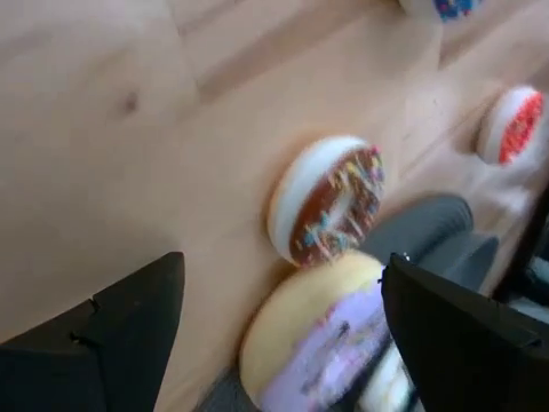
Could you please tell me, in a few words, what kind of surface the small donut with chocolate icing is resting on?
A light wooden surface
depth from camera for the tiny brown sprinkled donut at column 327, row 200
No need to be exact.
12 cm
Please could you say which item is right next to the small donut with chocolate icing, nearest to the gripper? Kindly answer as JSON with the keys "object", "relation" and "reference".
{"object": "lilac-iced donut", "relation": "next to", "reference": "small donut with chocolate icing"}
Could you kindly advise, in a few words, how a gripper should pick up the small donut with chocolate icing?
Grip its sides gently
Straight-line distance, the lilac-iced donut at column 321, row 342 to the tiny brown sprinkled donut at column 327, row 200? No need to be exact.
5 cm
Which sits further from the lens, the point at column 227, row 151 or the point at column 238, row 361?
the point at column 238, row 361
